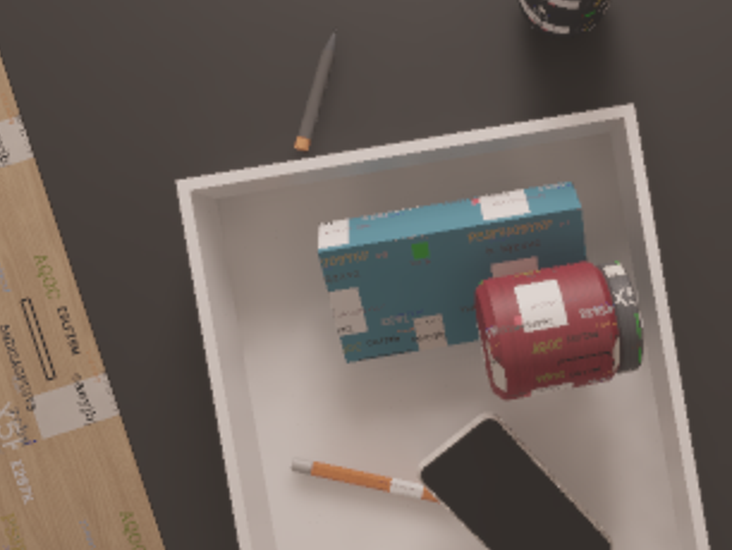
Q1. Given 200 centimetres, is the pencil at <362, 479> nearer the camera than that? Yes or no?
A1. Yes

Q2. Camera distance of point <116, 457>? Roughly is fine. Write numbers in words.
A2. One hundred sixty-three centimetres

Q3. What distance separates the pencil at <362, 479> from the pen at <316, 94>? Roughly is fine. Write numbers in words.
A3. Twenty-seven centimetres

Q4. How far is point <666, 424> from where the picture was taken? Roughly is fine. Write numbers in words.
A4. Seventy-two centimetres

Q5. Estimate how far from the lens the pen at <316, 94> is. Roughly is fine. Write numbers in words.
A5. Seventy-seven centimetres

